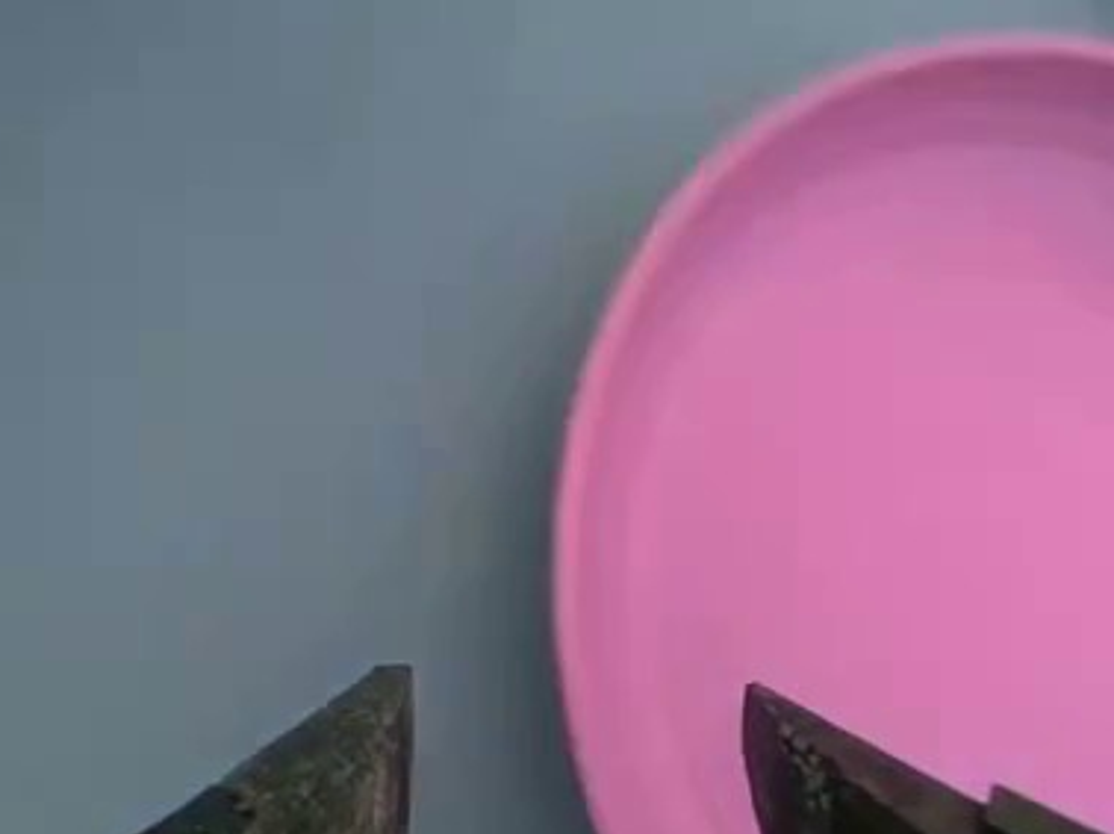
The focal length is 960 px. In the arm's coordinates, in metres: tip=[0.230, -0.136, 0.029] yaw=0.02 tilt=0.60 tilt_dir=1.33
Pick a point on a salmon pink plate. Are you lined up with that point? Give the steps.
Salmon pink plate: at (988, 470)
Going straight down, the gripper lands at: (498, 710)
Gap right in the image ≈ 0.090 m
Gap up in the image ≈ 0.043 m
Image right, in the arm's axes = (cos(yaw), sin(yaw)) = (cos(0.02), sin(0.02)) = (1.000, 0.020)
Image up, in the arm's axes = (-sin(yaw), cos(yaw)) = (-0.020, 1.000)
Move = gap right · image right + gap up · image up = 0.090 · (1.000, 0.020) + 0.043 · (-0.020, 1.000) = (0.089, 0.045) m
New position = tip + move = (0.230, -0.136) + (0.089, 0.045) = (0.319, -0.091) m
Length of the move = √(0.089² + 0.045²) = 0.100 m
Lined up (within 0.02 m)? 0.100 ≥ 0.02, so no
